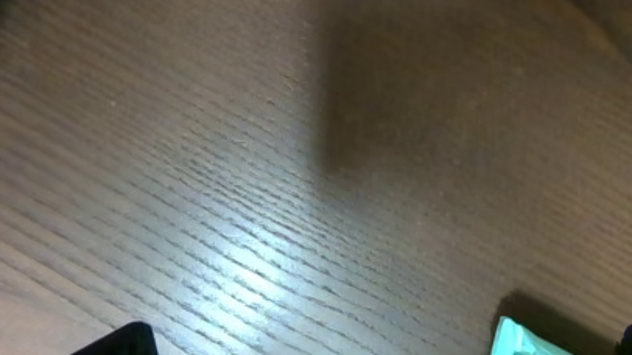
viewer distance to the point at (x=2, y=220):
206 mm.
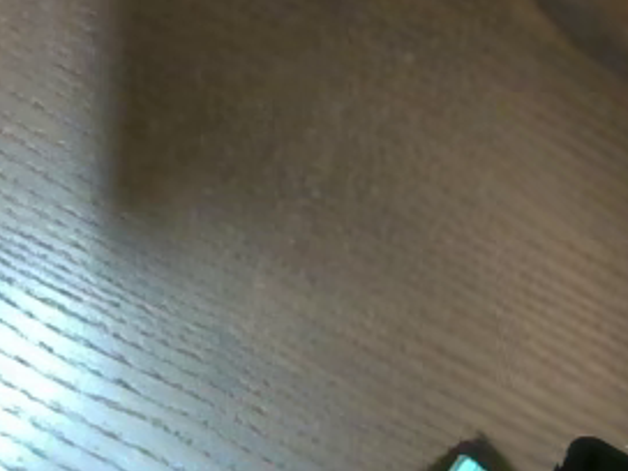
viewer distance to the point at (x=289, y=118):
185 mm.
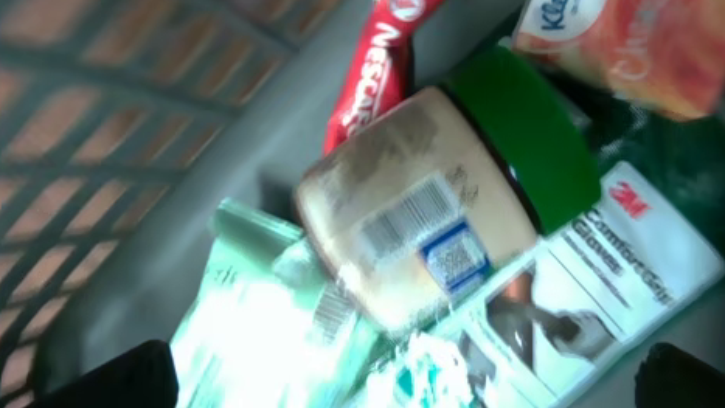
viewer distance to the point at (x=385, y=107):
207 mm.
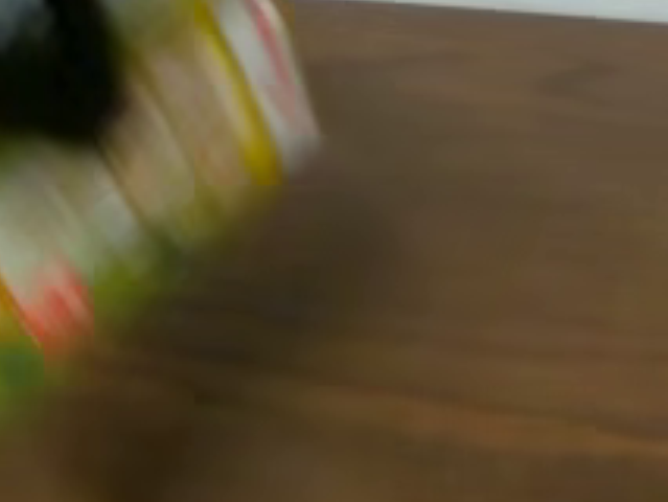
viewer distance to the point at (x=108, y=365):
357 mm.
